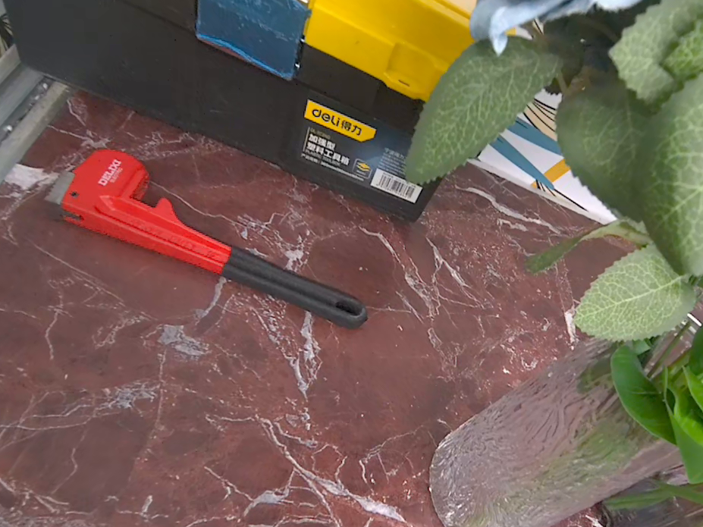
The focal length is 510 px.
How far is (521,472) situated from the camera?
258mm

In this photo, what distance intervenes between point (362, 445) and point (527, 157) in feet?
1.271

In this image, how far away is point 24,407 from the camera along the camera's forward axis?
12.54 inches

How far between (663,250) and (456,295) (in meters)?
0.343

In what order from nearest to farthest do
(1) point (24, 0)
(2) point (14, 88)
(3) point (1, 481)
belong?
1. (3) point (1, 481)
2. (1) point (24, 0)
3. (2) point (14, 88)

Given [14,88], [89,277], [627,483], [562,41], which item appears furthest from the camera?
[14,88]

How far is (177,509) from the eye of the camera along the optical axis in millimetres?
306

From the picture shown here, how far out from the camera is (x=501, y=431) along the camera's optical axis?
0.913 ft

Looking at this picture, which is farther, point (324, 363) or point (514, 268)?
point (514, 268)

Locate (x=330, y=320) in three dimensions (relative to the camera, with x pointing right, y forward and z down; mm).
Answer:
(-13, 402, 43)

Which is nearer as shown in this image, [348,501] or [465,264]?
[348,501]

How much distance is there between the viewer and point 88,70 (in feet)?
1.431

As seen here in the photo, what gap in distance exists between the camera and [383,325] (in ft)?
1.363

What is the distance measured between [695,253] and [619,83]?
0.050 metres

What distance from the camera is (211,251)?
39.3 cm

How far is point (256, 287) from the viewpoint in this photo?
39.6cm

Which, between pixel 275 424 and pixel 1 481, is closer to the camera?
pixel 1 481

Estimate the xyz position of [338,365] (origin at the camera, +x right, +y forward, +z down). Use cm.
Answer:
(-0.7, 38.4, 7.3)

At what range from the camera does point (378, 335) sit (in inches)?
16.11

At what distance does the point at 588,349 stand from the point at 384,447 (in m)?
0.179

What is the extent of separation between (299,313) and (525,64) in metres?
0.288

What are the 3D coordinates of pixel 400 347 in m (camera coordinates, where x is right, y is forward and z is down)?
(0.042, 0.408, 0.065)

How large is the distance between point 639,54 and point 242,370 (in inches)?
12.18
